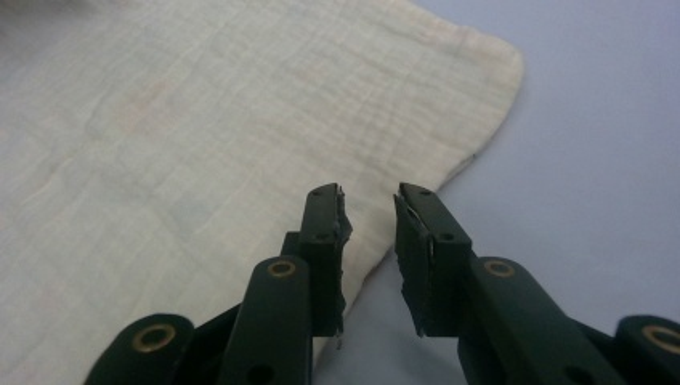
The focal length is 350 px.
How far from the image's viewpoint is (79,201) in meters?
0.149

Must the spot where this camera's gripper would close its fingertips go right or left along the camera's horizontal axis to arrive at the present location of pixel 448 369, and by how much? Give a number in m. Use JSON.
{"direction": "right", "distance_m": 0.024}

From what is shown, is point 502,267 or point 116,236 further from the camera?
point 116,236

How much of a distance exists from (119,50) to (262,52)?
0.085 m

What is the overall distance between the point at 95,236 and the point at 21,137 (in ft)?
0.262

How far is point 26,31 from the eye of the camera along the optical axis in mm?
212

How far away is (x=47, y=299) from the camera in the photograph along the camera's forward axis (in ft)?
0.429

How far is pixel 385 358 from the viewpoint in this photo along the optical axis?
10.8cm

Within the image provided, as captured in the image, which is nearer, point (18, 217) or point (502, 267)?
point (502, 267)

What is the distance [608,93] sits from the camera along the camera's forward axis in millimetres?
137

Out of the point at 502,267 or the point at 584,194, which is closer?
the point at 502,267

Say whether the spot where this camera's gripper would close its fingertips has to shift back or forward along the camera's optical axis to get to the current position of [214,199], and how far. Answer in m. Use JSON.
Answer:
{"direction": "forward", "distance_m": 0.028}

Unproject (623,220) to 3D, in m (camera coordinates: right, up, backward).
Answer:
(0.094, -0.009, -0.115)

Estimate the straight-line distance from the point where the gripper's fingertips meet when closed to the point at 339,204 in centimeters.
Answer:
2.0

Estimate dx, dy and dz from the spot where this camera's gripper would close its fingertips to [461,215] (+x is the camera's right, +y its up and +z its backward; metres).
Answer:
(0.034, -0.002, -0.011)

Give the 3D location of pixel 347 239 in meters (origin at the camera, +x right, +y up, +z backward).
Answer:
(0.003, -0.017, -0.122)

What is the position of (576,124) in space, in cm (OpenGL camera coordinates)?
(9.1, 2.6, -13.3)

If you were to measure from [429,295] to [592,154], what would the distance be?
9.7cm

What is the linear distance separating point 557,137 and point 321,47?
0.111 m

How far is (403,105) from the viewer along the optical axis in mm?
148

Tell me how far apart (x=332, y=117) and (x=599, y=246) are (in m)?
0.107

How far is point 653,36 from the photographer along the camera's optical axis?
14.6 centimetres

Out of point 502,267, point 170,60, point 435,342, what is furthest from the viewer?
point 170,60

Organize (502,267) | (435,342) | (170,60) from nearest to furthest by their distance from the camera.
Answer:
(502,267), (435,342), (170,60)

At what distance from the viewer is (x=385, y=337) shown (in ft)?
0.363

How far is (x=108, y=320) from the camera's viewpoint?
0.124m
